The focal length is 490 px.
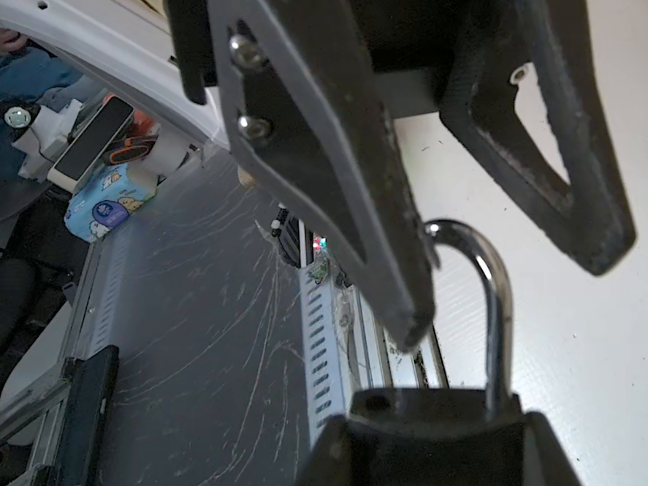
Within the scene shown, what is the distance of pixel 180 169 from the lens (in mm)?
864

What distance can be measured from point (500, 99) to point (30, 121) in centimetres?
138.9

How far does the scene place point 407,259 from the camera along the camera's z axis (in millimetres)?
81

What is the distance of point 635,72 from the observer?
1.137 ft

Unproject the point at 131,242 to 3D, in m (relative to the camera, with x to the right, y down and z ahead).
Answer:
(-0.286, -0.010, 0.863)

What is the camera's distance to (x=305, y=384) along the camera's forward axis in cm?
47.2

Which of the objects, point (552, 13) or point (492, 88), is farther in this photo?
point (492, 88)

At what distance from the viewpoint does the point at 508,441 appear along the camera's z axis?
8.7 centimetres

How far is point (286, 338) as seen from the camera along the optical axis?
513 millimetres

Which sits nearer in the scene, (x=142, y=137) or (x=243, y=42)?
(x=243, y=42)

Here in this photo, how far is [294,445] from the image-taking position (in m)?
0.454

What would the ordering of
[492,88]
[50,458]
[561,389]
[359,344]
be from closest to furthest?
[492,88] → [561,389] → [359,344] → [50,458]

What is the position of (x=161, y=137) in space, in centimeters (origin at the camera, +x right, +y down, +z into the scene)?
(-24.6, -16.2, 84.1)

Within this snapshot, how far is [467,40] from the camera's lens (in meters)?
0.130

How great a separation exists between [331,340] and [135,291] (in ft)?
1.330

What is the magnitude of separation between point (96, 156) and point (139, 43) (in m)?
0.520

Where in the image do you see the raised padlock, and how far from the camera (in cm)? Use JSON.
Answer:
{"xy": [436, 464], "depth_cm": 8.9}

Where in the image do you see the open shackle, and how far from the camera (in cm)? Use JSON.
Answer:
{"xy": [498, 334], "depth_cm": 9.2}

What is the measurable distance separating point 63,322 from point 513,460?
152.3 cm
